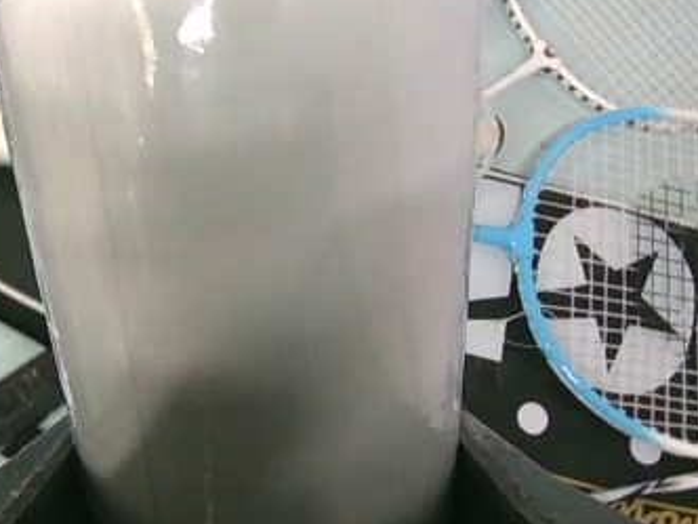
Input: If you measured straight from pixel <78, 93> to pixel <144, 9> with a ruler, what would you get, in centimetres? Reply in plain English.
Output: Taking depth into account, pixel <78, 93> and pixel <144, 9> are 1.3 cm apart.
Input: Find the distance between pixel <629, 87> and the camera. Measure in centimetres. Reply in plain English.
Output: The range from the camera to pixel <629, 87> is 51.8 cm.
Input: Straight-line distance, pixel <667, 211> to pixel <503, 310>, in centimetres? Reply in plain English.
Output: In the real scene, pixel <667, 211> and pixel <503, 310> are separated by 12.0 cm, point to point.
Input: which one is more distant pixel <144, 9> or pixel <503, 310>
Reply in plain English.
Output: When pixel <144, 9> and pixel <503, 310> are compared by camera distance, the farther is pixel <503, 310>.
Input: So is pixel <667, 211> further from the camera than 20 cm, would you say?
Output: Yep
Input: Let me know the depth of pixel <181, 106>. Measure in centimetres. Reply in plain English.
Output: Pixel <181, 106> has a depth from the camera of 8.8 cm.
